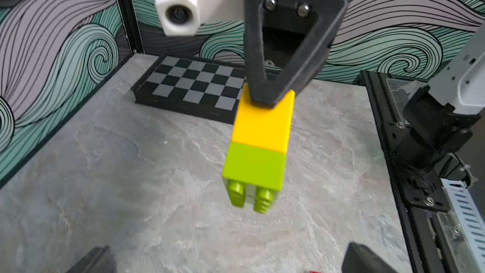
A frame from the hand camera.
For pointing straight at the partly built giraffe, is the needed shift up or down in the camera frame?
Up.

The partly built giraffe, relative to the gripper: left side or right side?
Right.

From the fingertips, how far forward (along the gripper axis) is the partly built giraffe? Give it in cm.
6.0 cm.

